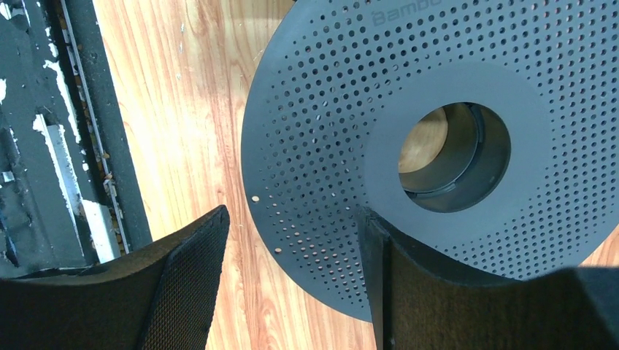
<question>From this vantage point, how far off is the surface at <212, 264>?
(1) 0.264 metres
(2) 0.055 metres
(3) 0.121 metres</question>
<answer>3</answer>
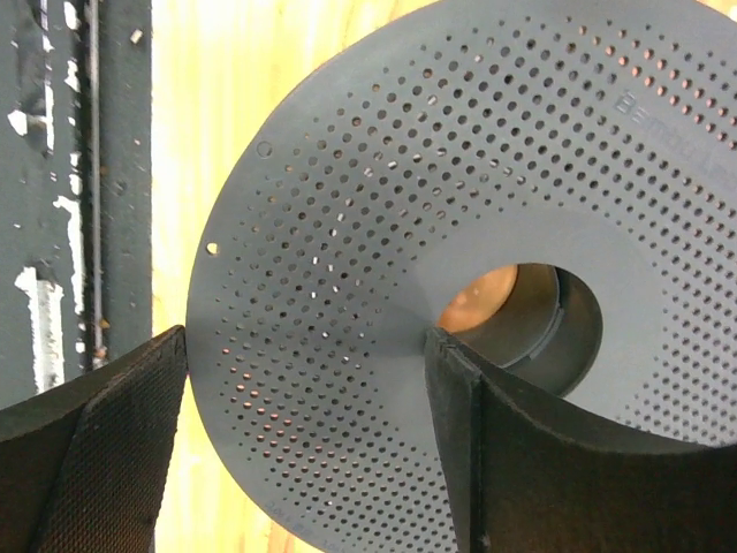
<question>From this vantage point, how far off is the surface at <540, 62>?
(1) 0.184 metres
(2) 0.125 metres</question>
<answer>2</answer>
